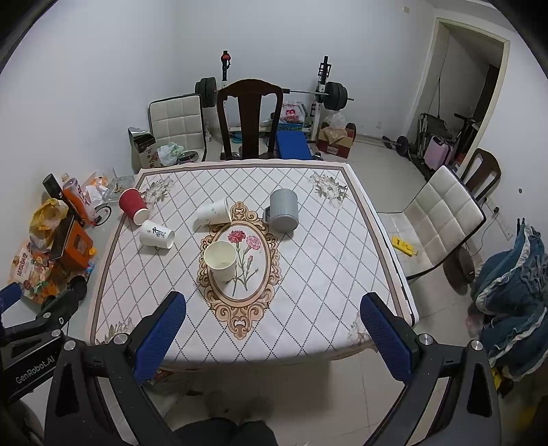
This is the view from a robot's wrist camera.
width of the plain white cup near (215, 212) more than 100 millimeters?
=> No
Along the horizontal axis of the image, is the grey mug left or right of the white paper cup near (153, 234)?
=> Right
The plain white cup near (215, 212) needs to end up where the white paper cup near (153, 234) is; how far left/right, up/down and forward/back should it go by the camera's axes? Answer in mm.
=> Left 166 millimeters; down 59 millimeters; back 59 millimeters
